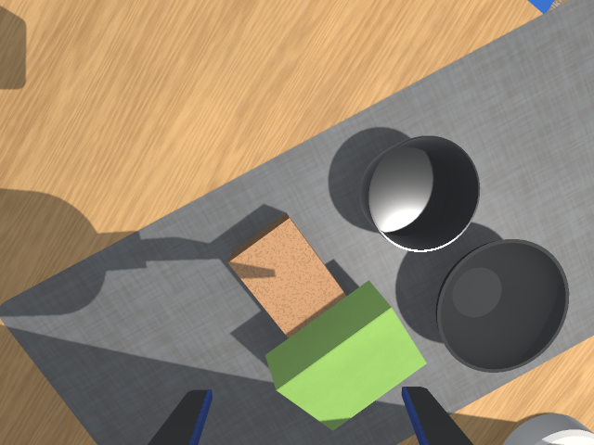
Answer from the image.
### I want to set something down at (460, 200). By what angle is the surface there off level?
83 degrees

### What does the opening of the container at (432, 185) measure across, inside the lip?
2.7 inches

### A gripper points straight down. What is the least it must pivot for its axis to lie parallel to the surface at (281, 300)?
90 degrees

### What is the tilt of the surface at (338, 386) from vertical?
66 degrees

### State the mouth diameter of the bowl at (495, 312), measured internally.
3.5 inches

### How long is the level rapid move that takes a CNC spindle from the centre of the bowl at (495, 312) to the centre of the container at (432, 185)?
3.9 inches

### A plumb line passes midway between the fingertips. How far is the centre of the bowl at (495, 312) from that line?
5.7 inches

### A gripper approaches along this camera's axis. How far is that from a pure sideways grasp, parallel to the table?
80 degrees

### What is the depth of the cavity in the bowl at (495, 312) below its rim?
1.1 inches

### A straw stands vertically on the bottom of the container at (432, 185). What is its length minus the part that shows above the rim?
1.2 inches

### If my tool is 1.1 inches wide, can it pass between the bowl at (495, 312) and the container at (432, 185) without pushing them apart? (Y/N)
N

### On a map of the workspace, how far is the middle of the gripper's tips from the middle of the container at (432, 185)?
4.2 inches

